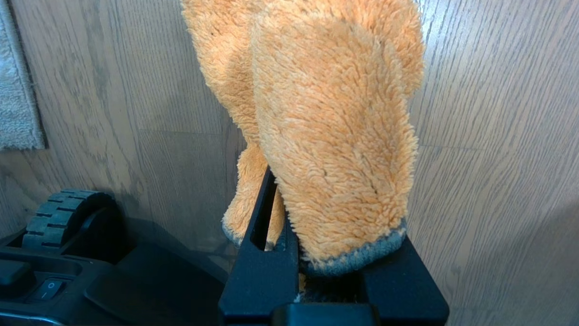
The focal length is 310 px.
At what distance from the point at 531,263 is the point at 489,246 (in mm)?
86

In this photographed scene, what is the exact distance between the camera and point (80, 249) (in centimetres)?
41.8

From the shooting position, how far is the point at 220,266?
554mm

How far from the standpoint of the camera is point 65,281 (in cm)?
32.9

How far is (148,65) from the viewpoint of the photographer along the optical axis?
421 mm

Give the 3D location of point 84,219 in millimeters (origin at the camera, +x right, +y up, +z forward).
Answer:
(-292, -80, 437)

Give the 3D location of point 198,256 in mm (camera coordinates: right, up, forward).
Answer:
(-163, -167, 551)

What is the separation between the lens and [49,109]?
0.458m

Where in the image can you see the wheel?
(65, 218)

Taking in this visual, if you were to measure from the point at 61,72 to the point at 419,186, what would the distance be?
21.46 inches

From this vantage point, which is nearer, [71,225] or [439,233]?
[71,225]

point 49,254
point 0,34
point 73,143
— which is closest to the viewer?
point 49,254

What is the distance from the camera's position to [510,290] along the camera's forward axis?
53.9 cm

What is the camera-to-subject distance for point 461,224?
1.606 ft

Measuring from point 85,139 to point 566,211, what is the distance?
753 mm

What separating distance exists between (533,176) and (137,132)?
59.3 centimetres

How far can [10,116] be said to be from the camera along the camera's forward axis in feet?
1.467

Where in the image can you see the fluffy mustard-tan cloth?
(327,136)

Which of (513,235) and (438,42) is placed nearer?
(438,42)
